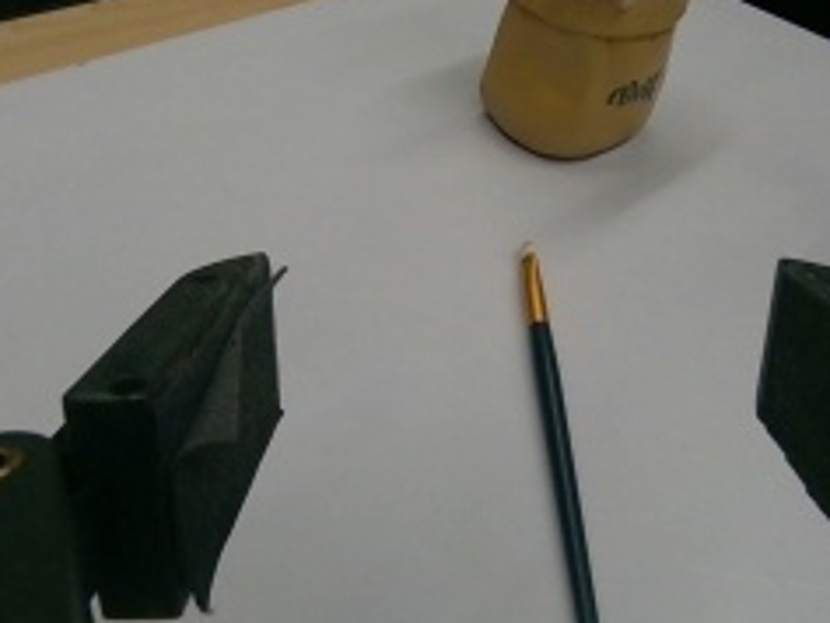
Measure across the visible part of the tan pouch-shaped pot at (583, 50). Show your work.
Actual size ≈ 7.5 cm
Edges: (501, 15), (664, 70)
Size in pixels = √((664 − 501)² + (70 − 15)²) = 172 px
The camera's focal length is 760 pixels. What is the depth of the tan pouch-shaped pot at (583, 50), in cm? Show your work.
Distance = focal length × actual size / size in pixels = 760 × 7.5 / 172 = 33.1 cm
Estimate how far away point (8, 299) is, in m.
0.25
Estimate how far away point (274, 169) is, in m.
0.32
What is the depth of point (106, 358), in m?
0.07
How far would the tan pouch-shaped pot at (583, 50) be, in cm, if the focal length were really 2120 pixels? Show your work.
Distance = focal length × actual size / size in pixels = 2120 × 7.5 / 172 = 92.4 cm
